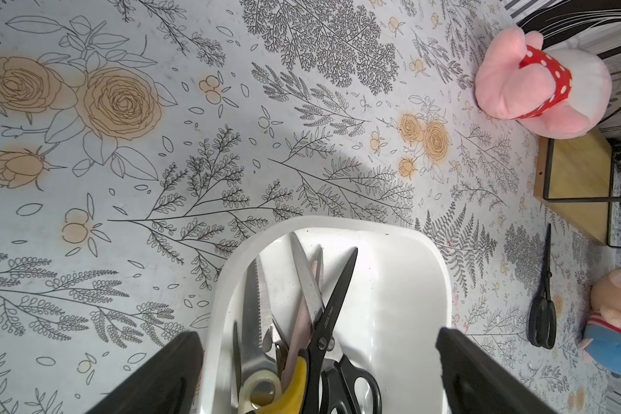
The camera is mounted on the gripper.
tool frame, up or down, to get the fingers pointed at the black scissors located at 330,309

down

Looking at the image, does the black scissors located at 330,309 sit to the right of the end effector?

yes

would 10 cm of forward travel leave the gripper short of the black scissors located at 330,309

no

